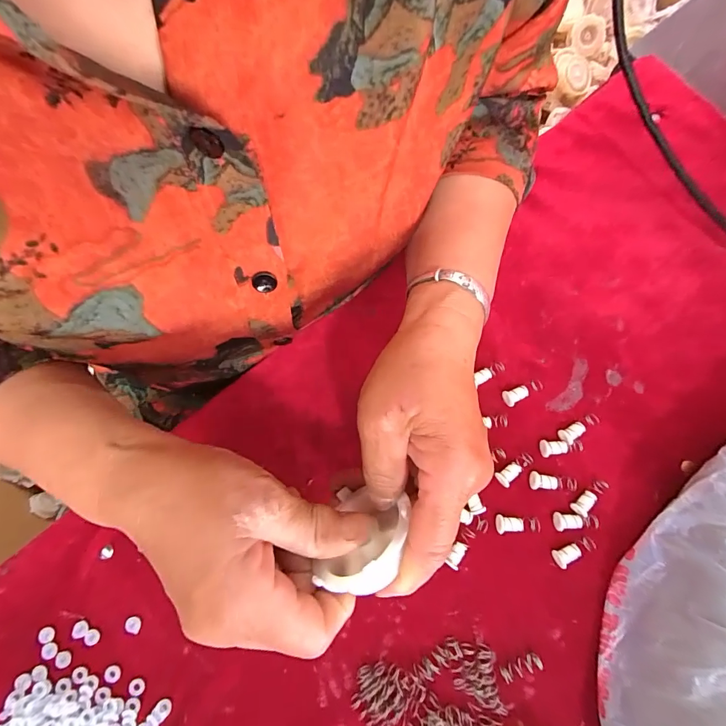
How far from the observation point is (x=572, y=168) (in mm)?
308

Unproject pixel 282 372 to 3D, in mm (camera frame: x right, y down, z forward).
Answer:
(-58, 7, 279)

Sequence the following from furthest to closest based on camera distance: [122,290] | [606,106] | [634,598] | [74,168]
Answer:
[606,106], [634,598], [122,290], [74,168]

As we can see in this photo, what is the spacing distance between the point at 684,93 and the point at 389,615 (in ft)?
1.540

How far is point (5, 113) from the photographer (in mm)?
113

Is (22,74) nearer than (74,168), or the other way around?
(22,74)

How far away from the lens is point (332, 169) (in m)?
0.174

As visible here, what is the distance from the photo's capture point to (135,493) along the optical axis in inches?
6.49

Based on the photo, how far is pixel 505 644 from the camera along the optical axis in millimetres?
250

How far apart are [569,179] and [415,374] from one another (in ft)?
0.799

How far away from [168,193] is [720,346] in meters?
0.370

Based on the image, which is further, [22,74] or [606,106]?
[606,106]

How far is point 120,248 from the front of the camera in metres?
0.163

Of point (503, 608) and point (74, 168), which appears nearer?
point (74, 168)

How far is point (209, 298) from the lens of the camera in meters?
0.189

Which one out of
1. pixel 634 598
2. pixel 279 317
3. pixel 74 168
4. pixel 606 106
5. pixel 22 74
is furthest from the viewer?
pixel 606 106

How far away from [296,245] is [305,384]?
113mm

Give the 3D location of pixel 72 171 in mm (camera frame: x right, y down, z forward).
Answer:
(-102, -67, 136)

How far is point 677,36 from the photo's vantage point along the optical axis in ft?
1.149

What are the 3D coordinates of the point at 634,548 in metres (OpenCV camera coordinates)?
(0.170, 0.117, 0.243)

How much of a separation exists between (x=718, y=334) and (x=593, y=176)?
0.151 meters

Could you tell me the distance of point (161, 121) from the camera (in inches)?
5.72

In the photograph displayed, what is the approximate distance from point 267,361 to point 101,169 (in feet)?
0.516
